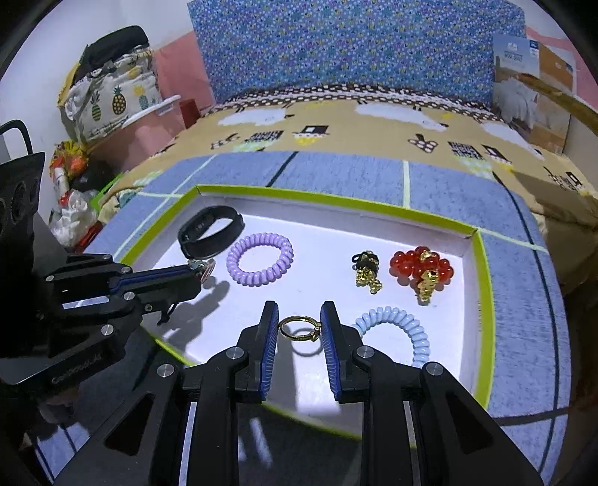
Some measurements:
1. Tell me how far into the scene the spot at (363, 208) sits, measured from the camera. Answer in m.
0.174 m
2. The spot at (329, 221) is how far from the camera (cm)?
19.4 cm
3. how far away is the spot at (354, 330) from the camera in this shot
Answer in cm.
9.5 cm
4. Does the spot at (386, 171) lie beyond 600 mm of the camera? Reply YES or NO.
NO
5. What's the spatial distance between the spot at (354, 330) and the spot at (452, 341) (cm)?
8.1 cm
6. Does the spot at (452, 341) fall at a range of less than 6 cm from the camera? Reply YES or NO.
NO
